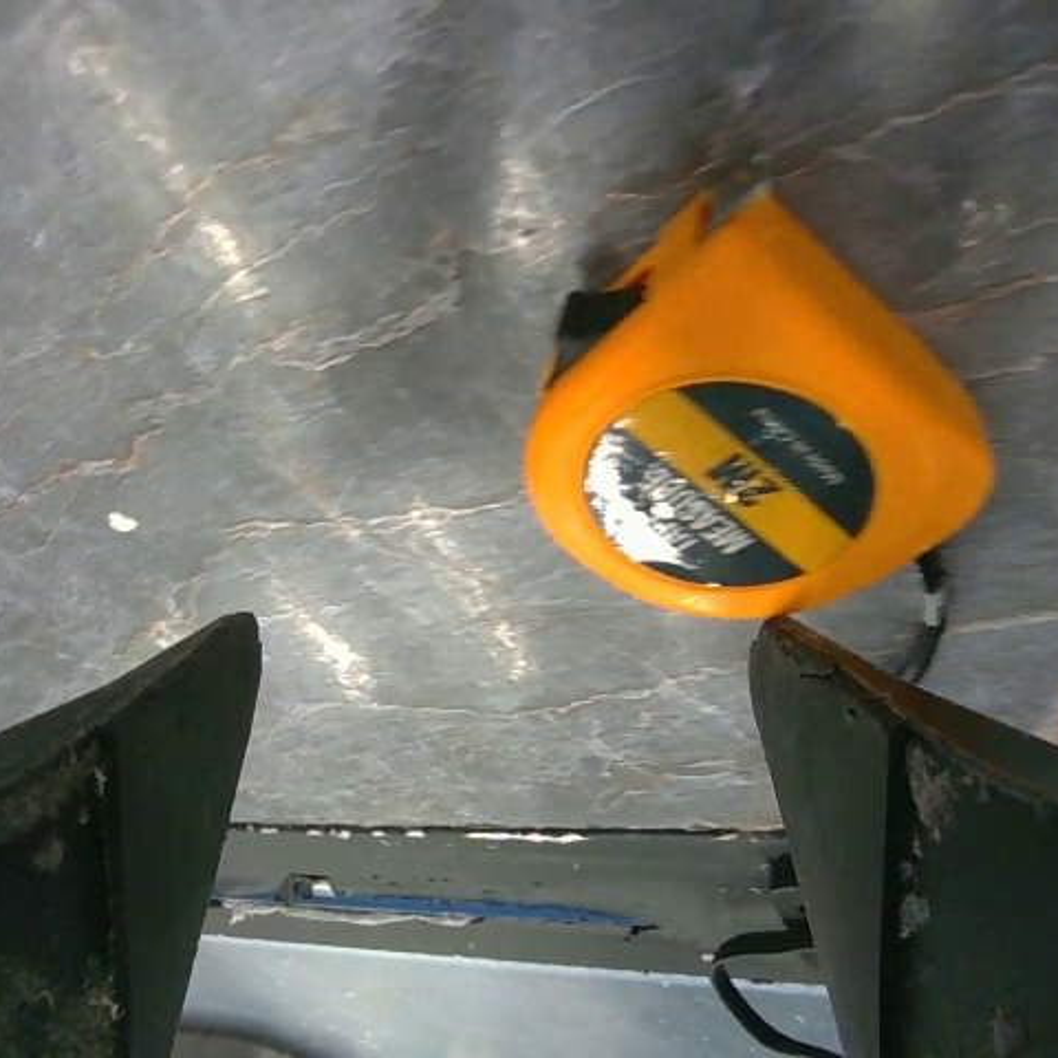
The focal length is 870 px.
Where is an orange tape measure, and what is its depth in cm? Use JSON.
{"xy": [761, 430], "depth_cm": 11.4}
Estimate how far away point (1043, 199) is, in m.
0.105
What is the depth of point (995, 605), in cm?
15.8
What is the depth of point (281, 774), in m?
0.283
